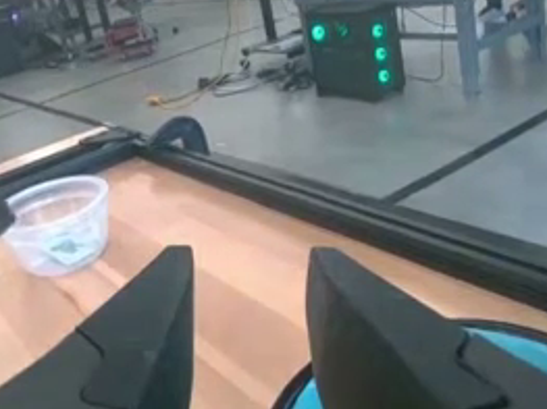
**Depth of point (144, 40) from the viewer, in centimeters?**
471.0 cm

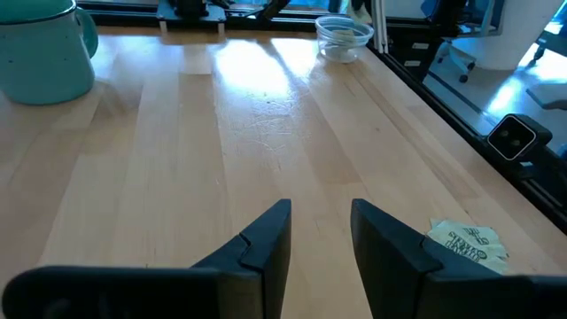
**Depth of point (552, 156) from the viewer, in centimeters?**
31.0 cm

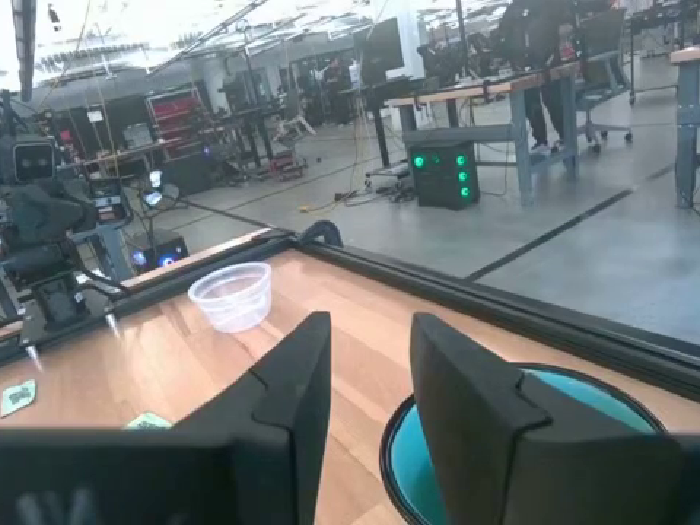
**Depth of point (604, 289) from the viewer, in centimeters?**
206.4 cm

